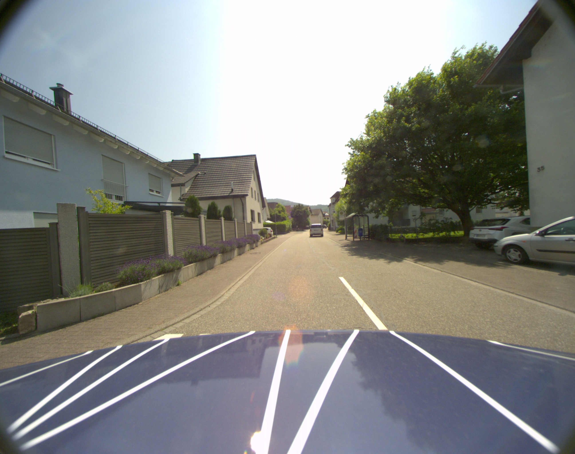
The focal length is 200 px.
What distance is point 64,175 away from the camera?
782 centimetres

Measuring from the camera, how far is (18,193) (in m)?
6.41

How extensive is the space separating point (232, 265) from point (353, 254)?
6.46 metres

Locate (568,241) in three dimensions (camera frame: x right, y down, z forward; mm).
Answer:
(6879, 289, 4966)

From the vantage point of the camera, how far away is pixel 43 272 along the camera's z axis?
3873mm

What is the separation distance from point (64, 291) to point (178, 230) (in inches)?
126

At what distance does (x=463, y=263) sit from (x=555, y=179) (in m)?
3.79

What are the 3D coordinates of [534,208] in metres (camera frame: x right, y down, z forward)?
(8.72, -0.72, 7.15)

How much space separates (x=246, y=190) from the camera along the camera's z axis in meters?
18.3

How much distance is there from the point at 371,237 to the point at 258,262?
503 inches

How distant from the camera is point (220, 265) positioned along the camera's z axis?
28.1ft

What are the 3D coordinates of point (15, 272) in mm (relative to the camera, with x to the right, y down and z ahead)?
(-5046, 795, 3728)

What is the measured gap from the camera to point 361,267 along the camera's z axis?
7849mm

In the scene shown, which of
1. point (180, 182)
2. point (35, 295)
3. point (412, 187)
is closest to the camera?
point (35, 295)

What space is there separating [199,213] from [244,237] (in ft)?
21.5

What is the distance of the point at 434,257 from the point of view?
28.7 feet

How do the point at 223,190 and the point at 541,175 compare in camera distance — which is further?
the point at 223,190

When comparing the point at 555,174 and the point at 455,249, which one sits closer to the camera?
the point at 555,174

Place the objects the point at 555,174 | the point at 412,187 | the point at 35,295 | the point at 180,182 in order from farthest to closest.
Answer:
1. the point at 180,182
2. the point at 412,187
3. the point at 555,174
4. the point at 35,295

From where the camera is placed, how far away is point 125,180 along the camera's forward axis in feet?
35.3

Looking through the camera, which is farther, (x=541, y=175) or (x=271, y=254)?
(x=271, y=254)

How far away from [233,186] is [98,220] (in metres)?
14.5

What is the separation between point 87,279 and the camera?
4.28 metres
